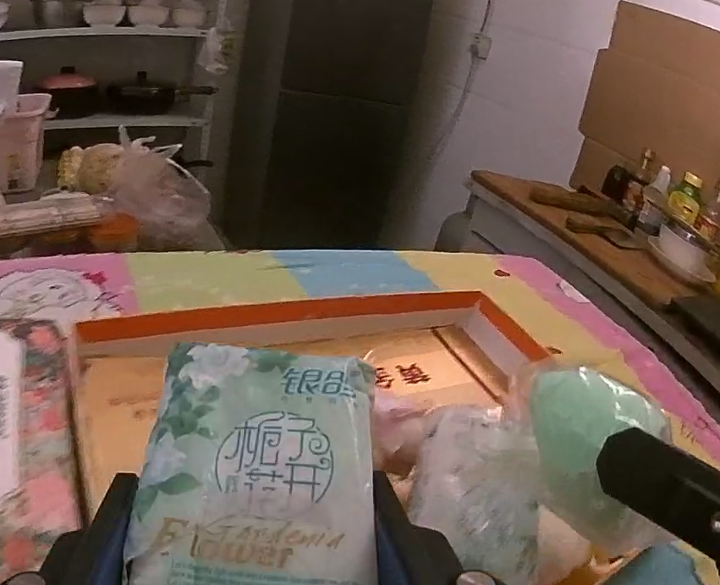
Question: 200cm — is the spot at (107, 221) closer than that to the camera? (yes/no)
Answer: yes

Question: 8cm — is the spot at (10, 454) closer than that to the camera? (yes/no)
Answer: no

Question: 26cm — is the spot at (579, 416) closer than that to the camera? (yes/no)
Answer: yes

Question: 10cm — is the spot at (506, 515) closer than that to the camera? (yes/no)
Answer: no

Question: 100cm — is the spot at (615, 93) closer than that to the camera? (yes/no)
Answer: no

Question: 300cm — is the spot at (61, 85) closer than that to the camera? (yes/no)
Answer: yes

